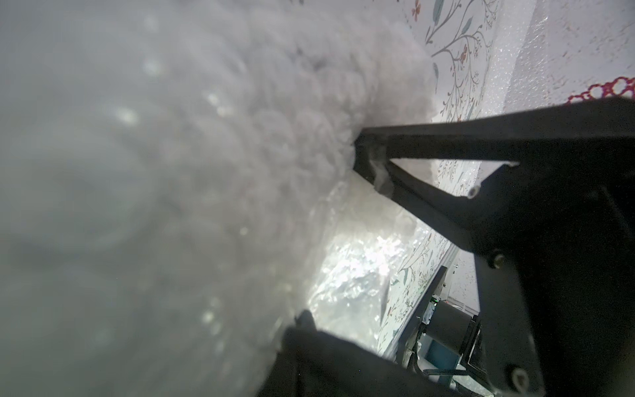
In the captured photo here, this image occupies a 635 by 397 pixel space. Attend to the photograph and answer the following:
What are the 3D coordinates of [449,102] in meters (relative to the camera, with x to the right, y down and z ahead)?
(0.143, -0.089, 0.223)

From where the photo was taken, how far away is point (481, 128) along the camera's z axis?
0.077m

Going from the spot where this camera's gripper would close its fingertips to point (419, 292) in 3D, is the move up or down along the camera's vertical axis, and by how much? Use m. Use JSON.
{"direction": "down", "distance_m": 0.090}

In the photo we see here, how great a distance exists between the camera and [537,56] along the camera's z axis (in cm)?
39.7

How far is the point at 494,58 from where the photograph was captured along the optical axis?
0.287 metres

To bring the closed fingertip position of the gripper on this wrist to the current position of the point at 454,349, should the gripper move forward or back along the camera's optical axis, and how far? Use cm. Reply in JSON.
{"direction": "forward", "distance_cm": 25.2}

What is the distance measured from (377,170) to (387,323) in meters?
0.233

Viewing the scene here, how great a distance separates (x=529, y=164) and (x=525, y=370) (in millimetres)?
70

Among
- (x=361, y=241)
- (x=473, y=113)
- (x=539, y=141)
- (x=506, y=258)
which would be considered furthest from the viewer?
(x=473, y=113)

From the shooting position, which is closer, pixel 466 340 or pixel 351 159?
pixel 351 159

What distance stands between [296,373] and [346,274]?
0.068m

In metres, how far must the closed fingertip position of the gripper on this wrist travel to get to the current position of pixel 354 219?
0.051

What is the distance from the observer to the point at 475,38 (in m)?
0.224

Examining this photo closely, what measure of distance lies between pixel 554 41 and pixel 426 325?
50.5 cm

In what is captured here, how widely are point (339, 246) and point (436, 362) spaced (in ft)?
1.342

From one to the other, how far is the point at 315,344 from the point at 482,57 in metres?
0.339

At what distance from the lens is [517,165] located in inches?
2.80

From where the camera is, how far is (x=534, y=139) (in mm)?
63

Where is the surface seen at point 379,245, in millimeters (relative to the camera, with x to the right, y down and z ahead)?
(45, 28, 137)

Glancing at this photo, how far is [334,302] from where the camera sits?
12.8 centimetres

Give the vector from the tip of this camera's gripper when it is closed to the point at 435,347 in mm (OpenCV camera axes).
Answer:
(218, 190, 281)

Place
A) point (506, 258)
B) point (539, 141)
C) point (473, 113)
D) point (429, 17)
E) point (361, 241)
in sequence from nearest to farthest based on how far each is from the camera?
point (539, 141), point (506, 258), point (361, 241), point (429, 17), point (473, 113)

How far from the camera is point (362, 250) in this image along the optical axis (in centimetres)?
12.8

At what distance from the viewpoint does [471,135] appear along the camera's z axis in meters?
0.077

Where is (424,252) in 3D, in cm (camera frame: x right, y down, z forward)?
(16.1, 7.1, 30.4)

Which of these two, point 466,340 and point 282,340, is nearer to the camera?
point 282,340
